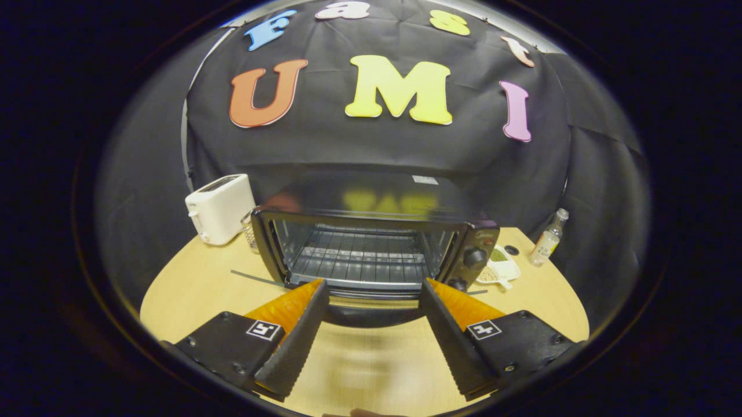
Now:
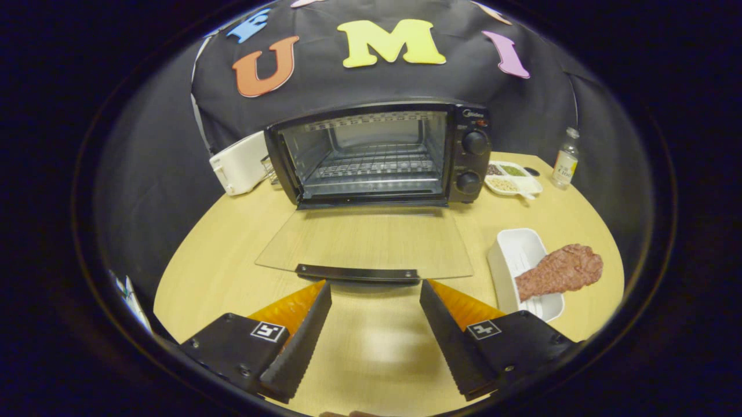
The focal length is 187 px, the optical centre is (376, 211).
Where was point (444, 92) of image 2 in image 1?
[441, 160]
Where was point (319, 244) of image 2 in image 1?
hidden
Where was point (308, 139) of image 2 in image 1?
[298, 220]
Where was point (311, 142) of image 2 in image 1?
[300, 222]
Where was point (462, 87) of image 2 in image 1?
[461, 156]
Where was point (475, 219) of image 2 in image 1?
hidden
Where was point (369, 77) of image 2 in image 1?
[369, 132]
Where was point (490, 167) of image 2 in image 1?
hidden
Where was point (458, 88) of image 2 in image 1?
[457, 157]
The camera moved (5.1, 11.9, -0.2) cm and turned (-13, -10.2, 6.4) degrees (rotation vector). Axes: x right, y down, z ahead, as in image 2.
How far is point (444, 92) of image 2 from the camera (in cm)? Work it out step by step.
Same point in image 1: (441, 160)
Lens distortion: too large to triangulate
Depth by eye ≈ 47.2 cm
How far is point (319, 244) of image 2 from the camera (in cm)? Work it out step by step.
Same point in image 1: hidden, so can't triangulate
Depth by eye ≈ 28.5 cm
